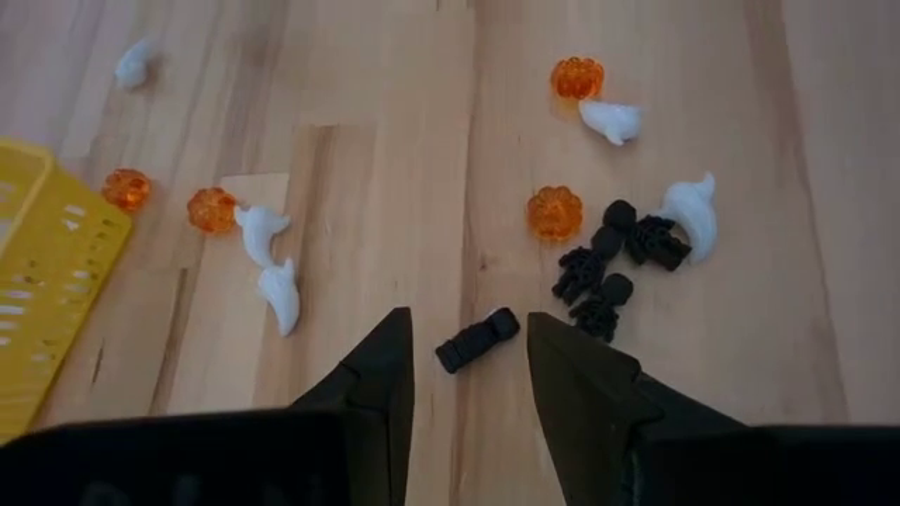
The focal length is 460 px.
- the yellow bin @ [41, 287] observed depth (cm): 20
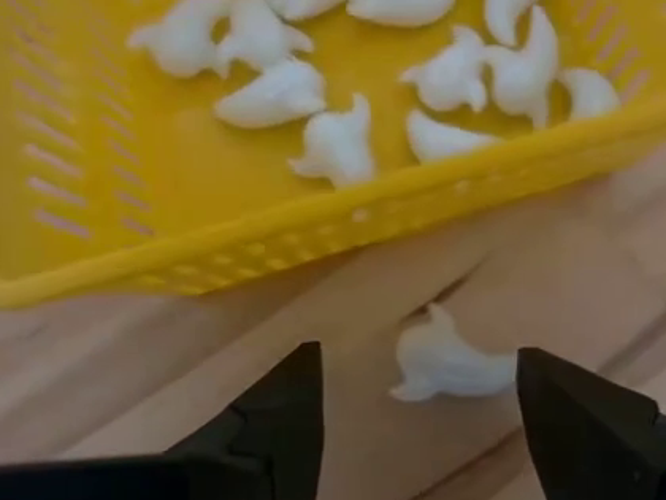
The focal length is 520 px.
- the white ghost trinket @ [447, 359] observed depth (cm): 13
